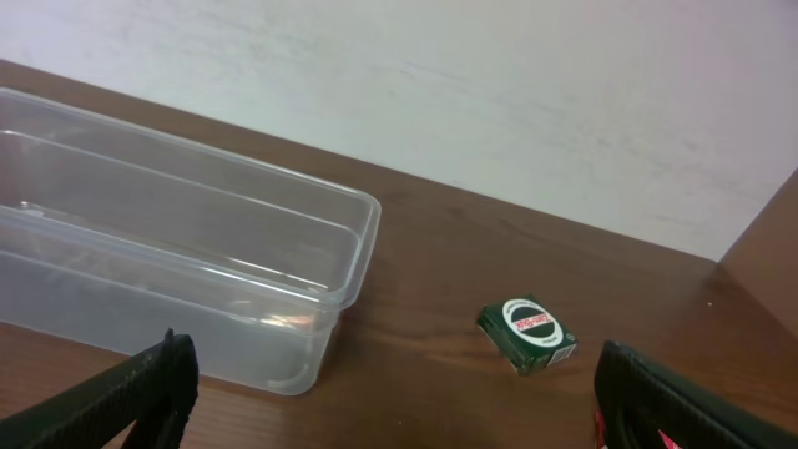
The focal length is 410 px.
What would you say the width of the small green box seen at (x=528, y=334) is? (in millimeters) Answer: Looks like 62 millimeters.
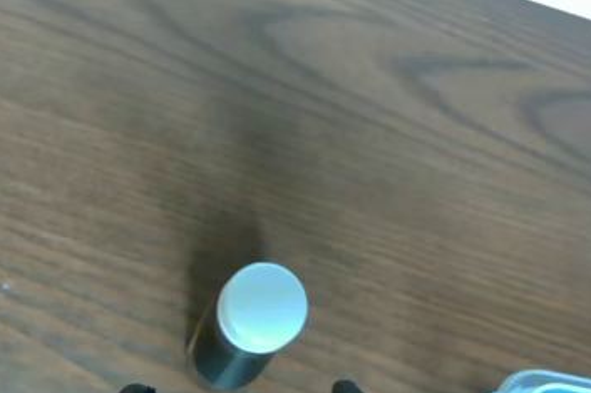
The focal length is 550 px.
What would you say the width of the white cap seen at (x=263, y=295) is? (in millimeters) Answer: Looks like 32 millimeters.
